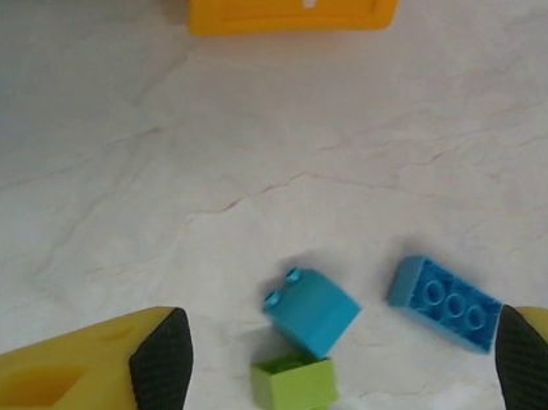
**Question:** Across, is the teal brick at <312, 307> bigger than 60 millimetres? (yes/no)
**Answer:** No

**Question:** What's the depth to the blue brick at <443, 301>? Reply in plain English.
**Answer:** Approximately 288 millimetres.

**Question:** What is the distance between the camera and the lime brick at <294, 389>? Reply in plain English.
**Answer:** 230 millimetres from the camera.

